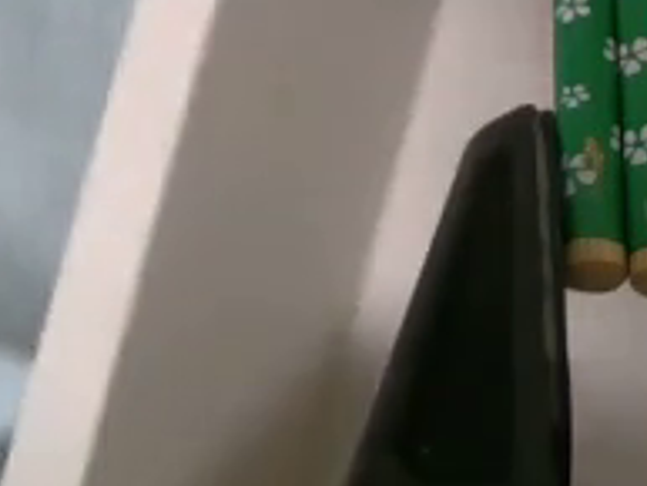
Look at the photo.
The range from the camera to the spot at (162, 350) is 27 cm.
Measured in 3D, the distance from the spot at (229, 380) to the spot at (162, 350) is 4 cm.
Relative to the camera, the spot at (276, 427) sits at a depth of 33 cm.
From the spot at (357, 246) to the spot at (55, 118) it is 55 cm.
